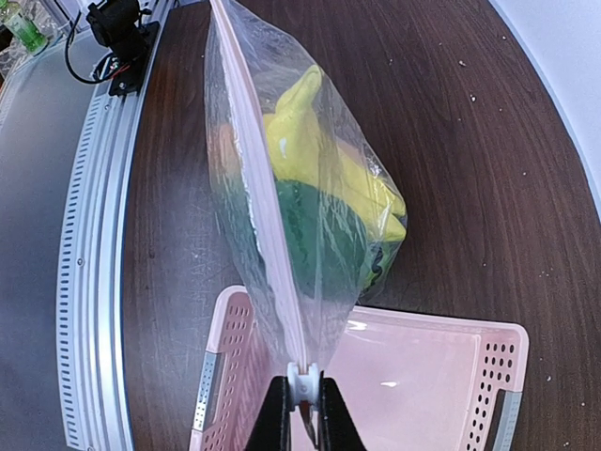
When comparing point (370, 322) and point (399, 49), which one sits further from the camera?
point (399, 49)

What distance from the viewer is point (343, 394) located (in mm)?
311

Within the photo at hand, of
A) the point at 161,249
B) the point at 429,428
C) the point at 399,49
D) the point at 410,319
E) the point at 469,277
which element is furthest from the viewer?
the point at 399,49

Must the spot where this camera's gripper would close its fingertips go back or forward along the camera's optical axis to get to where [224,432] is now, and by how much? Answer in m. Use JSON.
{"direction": "forward", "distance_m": 0.178}

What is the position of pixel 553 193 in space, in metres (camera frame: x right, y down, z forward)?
(0.359, -0.044, 0.362)

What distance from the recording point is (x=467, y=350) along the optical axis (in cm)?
31.3

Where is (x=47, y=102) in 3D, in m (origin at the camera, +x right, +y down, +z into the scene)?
(-0.561, -0.262, 0.500)

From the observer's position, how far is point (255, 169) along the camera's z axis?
0.097m

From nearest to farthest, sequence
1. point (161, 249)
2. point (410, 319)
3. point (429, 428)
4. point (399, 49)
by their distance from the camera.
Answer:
1. point (410, 319)
2. point (429, 428)
3. point (161, 249)
4. point (399, 49)

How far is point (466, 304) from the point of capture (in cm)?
33.1

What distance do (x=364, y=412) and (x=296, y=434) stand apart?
0.080m

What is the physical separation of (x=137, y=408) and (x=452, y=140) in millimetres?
546

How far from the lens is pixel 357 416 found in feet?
0.989

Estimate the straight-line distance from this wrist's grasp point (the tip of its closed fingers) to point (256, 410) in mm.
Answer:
273

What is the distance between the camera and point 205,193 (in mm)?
398

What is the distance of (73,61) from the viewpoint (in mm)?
532

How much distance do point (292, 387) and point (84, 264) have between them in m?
0.431

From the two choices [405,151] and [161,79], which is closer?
[405,151]

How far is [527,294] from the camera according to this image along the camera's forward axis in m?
0.326

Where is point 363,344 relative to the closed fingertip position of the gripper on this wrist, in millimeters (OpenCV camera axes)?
(62, 77, 234)

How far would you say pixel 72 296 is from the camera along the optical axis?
14.43 inches

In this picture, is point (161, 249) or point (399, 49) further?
point (399, 49)

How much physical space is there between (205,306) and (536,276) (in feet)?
1.367

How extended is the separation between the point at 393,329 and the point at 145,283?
30.6 cm

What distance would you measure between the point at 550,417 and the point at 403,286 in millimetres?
284

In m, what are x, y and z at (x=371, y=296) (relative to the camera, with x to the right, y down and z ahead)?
(0.074, 0.081, 0.344)

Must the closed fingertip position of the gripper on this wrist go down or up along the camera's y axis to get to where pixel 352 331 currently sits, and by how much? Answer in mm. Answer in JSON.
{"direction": "down", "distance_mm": 63}
